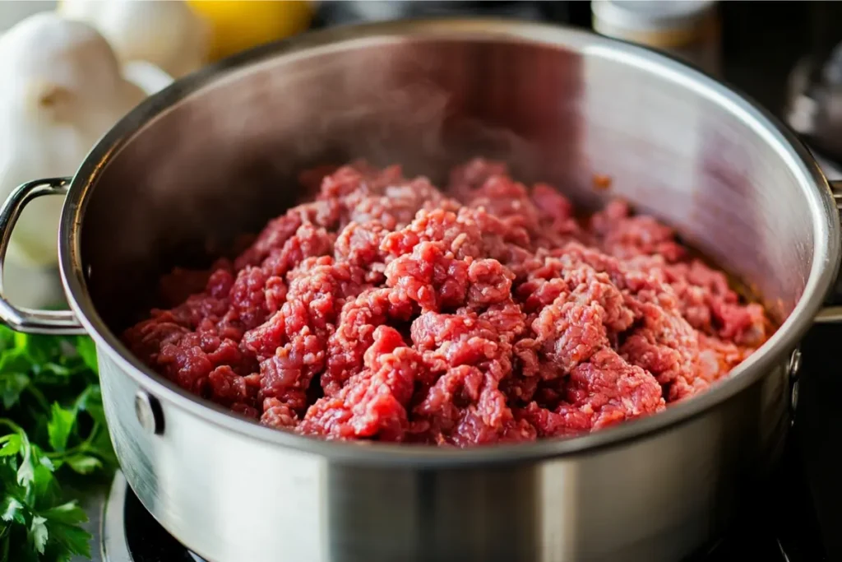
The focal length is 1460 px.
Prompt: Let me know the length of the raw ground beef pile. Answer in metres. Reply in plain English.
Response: around 0.205 meters

